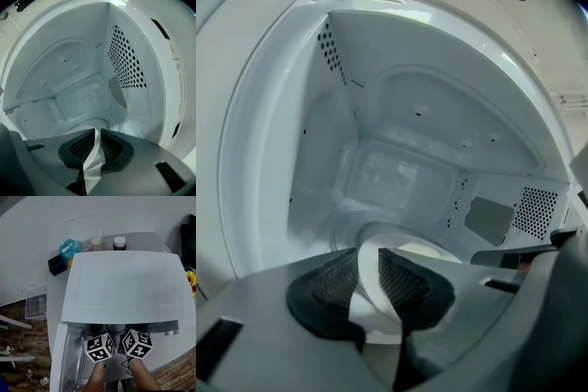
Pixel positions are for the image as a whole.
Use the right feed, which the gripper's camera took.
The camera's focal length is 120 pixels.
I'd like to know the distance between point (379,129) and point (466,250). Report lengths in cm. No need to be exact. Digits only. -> 30
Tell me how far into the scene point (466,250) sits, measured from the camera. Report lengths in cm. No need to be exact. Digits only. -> 23
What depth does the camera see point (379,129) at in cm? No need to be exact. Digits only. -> 21
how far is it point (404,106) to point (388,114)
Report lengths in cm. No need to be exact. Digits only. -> 3
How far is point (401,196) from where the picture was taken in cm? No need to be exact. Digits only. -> 32
